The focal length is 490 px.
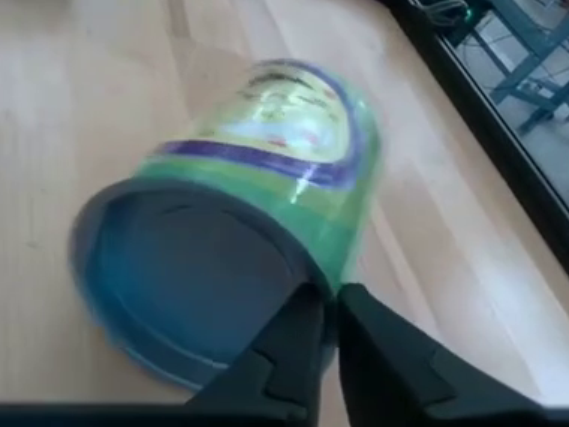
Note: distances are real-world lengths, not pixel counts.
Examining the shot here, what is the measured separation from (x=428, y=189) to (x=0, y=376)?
23.0 cm

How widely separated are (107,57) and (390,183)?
5.91 inches

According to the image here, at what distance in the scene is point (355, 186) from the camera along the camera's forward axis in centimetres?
11.8

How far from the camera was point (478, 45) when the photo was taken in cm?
334.6

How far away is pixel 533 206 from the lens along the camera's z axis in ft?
1.077

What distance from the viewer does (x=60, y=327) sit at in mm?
125

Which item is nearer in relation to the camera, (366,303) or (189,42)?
(366,303)

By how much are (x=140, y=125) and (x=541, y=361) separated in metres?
0.211

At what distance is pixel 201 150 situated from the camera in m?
0.104

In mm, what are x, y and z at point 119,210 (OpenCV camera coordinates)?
(-38, -1, 111)

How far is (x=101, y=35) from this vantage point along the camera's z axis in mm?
213

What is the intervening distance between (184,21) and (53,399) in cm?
20.4

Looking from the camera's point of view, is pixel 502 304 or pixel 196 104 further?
pixel 502 304

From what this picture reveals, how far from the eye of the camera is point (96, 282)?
11.8 centimetres

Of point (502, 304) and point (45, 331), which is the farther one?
point (502, 304)

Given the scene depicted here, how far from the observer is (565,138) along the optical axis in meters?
3.744

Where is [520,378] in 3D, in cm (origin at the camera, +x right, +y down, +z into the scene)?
(10.5, 7.3, 21.2)

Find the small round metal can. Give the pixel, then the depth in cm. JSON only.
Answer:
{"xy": [232, 203], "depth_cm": 9.6}
